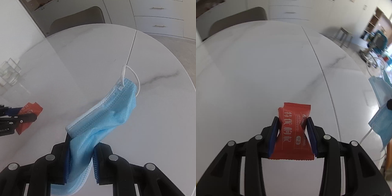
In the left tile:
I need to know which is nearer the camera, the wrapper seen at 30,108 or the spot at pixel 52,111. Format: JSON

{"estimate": "wrapper seen at 30,108"}

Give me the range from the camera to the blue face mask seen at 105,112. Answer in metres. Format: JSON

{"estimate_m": 0.109}

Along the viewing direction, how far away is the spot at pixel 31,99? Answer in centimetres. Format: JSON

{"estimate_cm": 41.1}

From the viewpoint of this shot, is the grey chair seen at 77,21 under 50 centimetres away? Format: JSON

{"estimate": false}

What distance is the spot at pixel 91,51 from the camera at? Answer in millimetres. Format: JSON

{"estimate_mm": 459}

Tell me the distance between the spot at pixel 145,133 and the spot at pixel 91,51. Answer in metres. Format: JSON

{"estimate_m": 0.362}

